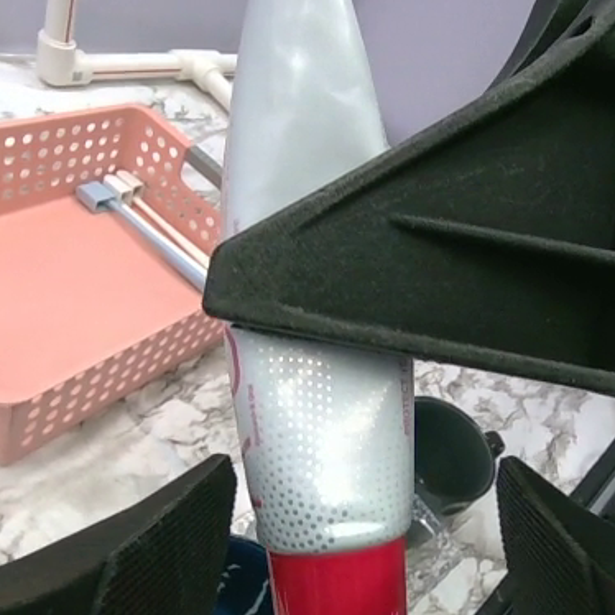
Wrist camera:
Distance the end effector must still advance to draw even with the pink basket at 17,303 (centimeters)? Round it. 27 centimetres
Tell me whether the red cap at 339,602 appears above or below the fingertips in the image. below
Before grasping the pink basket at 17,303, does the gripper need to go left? yes
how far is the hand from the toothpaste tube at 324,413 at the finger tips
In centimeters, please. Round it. 3 centimetres
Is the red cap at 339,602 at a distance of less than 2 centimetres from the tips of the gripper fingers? no
